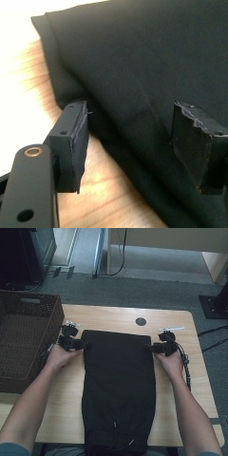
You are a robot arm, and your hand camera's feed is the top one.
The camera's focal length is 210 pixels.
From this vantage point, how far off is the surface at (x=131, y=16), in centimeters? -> 14 cm
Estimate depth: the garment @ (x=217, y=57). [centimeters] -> 16 cm
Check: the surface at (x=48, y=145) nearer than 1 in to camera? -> no
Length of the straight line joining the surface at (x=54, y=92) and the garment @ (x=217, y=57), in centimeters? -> 13 cm
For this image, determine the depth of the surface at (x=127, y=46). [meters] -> 0.13 m
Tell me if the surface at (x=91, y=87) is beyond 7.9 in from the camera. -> no
